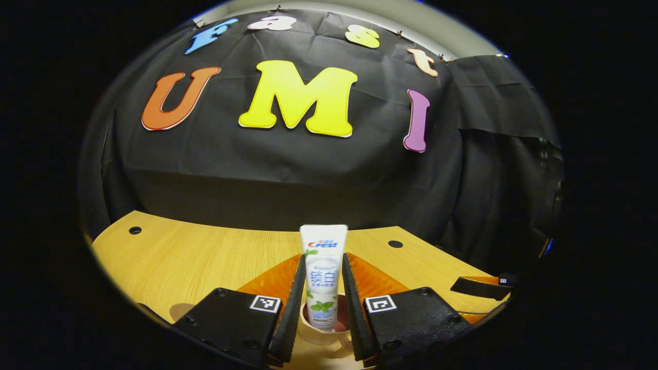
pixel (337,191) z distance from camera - 52 centimetres.
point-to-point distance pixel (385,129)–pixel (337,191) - 31 centimetres.
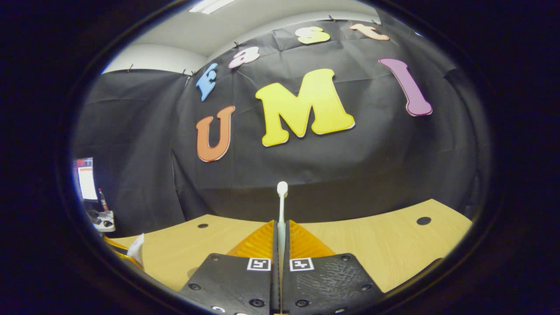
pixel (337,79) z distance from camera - 41 centimetres.
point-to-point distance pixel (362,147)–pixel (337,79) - 30 centimetres.
